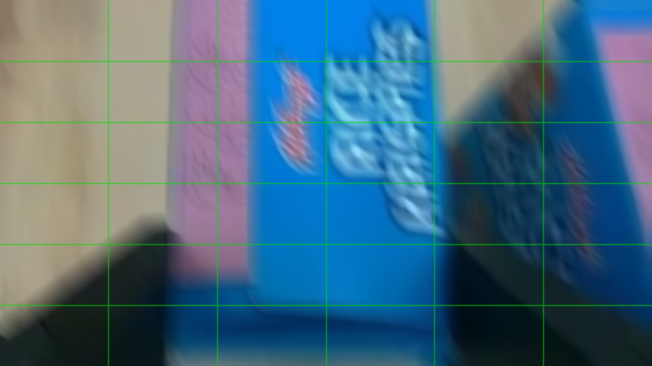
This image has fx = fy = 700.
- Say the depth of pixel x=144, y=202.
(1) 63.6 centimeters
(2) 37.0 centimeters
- 2
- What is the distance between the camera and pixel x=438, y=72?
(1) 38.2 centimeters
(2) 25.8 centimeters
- 2
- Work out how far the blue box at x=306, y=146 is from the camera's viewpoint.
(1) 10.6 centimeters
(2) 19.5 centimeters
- 1
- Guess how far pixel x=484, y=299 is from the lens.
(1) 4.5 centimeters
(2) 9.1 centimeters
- 2
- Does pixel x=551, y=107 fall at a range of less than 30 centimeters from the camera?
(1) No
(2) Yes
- 2
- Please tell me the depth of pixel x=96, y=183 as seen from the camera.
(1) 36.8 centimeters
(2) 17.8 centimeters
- 1
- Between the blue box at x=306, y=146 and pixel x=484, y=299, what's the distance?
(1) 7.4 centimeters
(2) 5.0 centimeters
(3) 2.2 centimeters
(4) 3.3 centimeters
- 4
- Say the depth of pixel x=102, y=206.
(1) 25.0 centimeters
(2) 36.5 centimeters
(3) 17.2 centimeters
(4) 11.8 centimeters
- 2
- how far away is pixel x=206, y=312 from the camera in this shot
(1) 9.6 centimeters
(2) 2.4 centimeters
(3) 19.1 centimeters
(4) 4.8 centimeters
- 1
